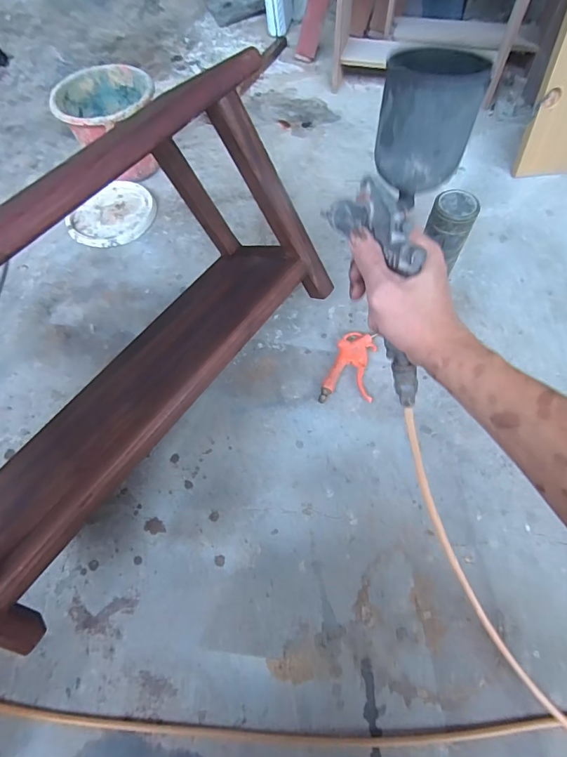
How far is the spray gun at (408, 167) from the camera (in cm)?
35.3
